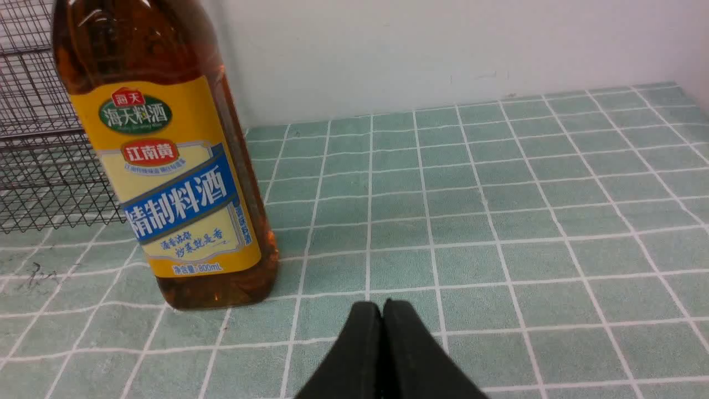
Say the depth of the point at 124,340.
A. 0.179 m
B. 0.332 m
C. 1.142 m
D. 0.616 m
B
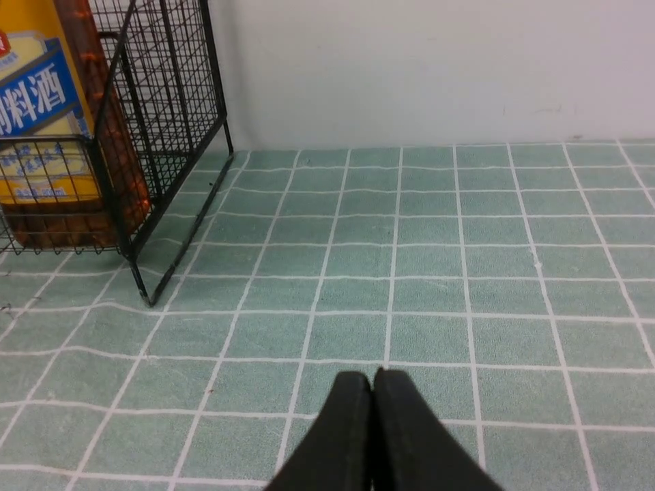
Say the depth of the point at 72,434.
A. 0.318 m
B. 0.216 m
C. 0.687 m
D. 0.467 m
A
